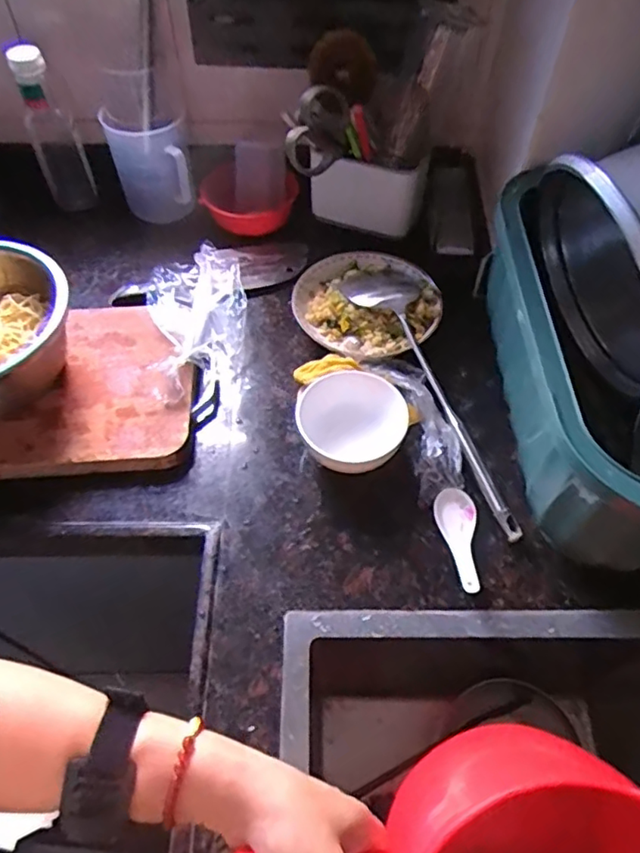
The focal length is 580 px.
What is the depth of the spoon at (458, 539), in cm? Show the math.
Edge pixels: (440, 491), (480, 590)
Real size parallel to the image plane ≈ 10.1 cm
Size in pixels = √((480 − 440)² + (590 − 491)²) = 107 px
Depth = focal length × real size / size in pixels = 580 × 10.1 / 107 = 54.7 cm
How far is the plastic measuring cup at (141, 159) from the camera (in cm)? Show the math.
Edge pixels: (101, 108), (190, 213)
Real size parallel to the image plane ≈ 20.1 cm
Size in pixels = √((190 − 101)² + (213 − 108)²) = 138 px
Depth = focal length × real size / size in pixels = 580 × 20.1 / 138 = 84.5 cm
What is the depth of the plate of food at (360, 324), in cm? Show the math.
Edge pixels: (291, 306), (443, 306)
Real size parallel to the image plane ≈ 19.2 cm
Size in pixels = 443 − 291 = 152 px
Depth = focal length × real size / size in pixels = 580 × 19.2 / 152 = 73.3 cm
